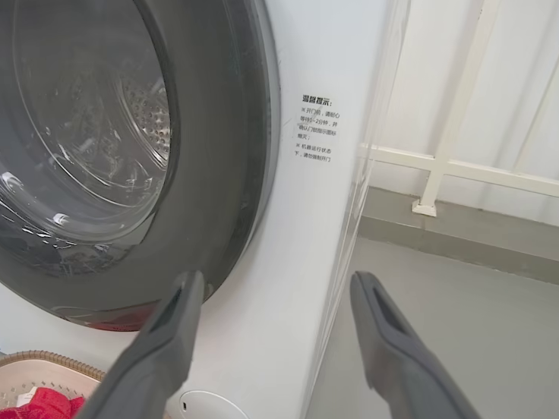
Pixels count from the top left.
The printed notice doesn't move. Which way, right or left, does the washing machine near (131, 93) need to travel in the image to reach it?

Right

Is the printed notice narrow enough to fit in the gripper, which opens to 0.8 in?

No

